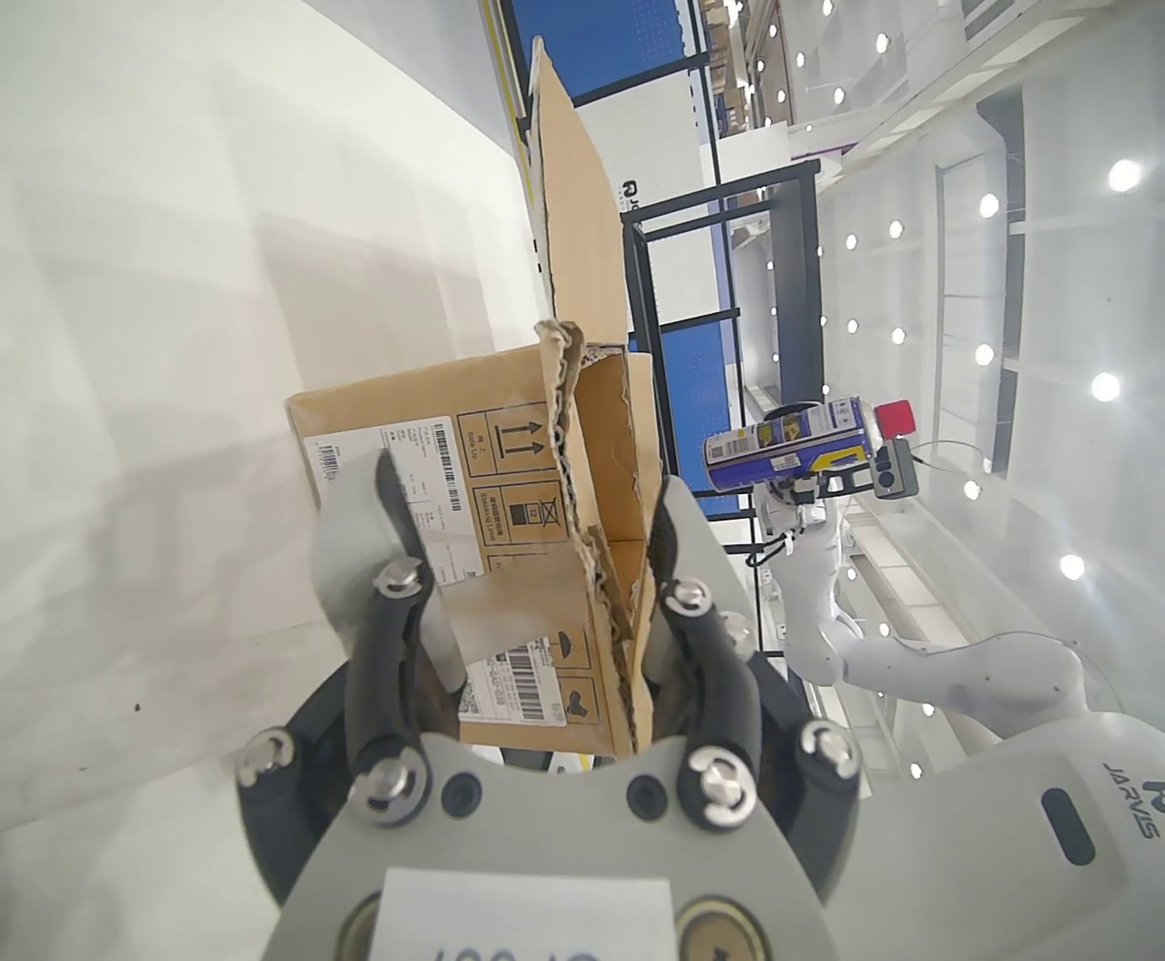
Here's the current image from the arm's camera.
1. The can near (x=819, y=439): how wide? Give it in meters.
0.063 meters
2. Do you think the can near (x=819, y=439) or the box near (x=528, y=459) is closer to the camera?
The box
